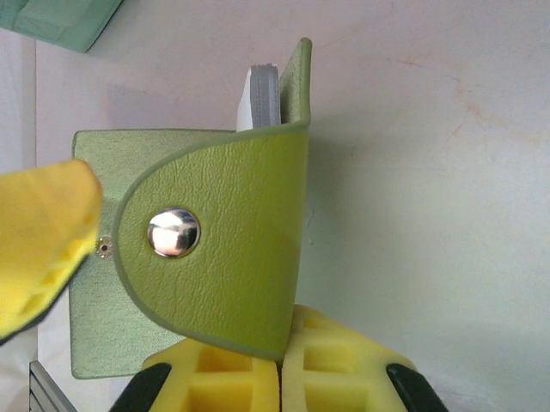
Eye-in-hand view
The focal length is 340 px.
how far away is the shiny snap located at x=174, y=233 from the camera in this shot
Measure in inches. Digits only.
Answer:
2.5
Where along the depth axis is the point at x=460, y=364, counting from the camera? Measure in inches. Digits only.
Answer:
3.8
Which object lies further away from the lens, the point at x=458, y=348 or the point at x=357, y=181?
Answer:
point at x=357, y=181
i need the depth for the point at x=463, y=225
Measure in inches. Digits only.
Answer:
3.8
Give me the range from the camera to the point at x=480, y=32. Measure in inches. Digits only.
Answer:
3.7
